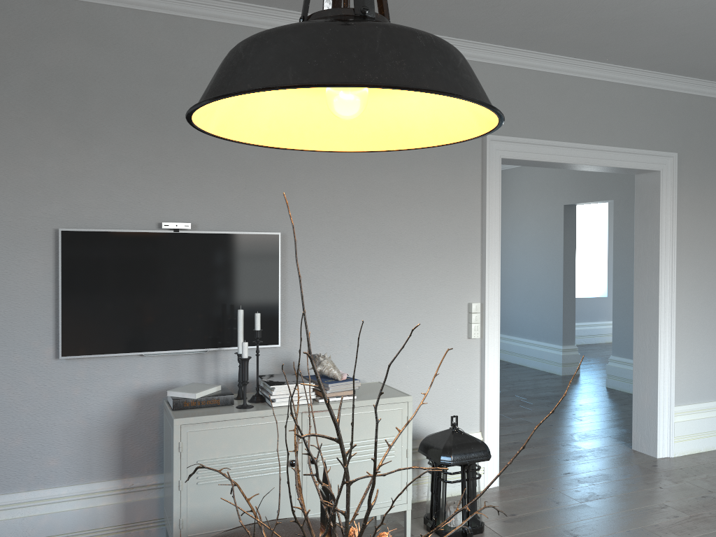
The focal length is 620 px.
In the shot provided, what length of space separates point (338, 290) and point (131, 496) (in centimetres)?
147

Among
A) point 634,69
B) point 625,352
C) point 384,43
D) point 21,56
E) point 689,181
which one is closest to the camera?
point 384,43

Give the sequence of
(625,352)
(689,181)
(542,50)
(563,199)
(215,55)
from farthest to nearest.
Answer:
(563,199)
(625,352)
(689,181)
(542,50)
(215,55)

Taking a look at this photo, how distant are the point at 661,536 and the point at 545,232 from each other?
5.05 metres

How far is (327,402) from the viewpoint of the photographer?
0.97 meters

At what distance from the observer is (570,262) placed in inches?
299

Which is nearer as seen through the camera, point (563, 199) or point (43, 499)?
point (43, 499)

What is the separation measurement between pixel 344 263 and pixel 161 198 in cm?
104

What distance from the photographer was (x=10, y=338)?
284cm

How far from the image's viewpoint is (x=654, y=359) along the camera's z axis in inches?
177

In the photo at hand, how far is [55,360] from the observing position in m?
2.91

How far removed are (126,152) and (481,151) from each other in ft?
6.78

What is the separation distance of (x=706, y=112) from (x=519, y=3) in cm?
233

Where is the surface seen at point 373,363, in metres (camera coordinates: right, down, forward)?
(0.09, 0.57, 3.57)

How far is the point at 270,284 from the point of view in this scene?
10.8ft

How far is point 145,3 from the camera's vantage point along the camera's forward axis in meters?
3.02

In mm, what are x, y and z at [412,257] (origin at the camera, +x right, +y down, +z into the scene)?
(320, -40, 3660)

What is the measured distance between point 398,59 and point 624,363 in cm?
664

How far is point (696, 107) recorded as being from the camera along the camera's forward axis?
4591 mm

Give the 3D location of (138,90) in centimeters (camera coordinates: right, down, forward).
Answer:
(-107, -85, 304)

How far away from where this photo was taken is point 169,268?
10.1 feet

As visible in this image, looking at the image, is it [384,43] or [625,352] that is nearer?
[384,43]

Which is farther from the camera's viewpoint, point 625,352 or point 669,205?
point 625,352
